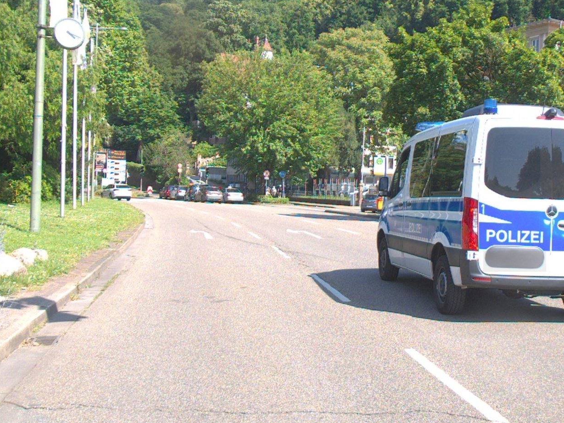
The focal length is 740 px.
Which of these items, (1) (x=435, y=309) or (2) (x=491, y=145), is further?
(1) (x=435, y=309)

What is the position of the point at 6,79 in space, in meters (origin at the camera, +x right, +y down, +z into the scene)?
(-13.57, -6.22, 36.78)

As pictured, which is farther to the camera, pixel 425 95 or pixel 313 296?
pixel 425 95

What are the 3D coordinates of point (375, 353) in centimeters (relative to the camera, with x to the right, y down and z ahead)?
(87, 126, 685)

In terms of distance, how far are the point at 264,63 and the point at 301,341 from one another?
65.2 metres

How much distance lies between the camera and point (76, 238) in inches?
681

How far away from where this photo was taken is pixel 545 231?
801 cm

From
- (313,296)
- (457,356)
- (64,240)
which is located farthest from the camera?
(64,240)

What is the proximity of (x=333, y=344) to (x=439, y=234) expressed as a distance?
278 cm

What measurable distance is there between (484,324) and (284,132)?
61.3 metres

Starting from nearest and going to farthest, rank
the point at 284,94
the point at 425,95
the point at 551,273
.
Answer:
1. the point at 551,273
2. the point at 425,95
3. the point at 284,94

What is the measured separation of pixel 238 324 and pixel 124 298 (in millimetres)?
2461

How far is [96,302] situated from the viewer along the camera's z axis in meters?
9.76

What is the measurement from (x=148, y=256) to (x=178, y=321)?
7722 mm

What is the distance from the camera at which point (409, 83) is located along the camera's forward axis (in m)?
33.2

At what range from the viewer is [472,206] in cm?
818

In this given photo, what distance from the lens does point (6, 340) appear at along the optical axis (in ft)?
22.1

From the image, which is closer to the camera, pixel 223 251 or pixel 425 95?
pixel 223 251

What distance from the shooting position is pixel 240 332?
304 inches

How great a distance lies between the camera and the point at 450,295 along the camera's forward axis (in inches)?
349

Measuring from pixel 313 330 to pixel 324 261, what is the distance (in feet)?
22.7

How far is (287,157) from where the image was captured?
71.8 m

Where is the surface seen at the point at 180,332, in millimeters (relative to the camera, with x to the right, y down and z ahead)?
(-1047, 1195, 7755)
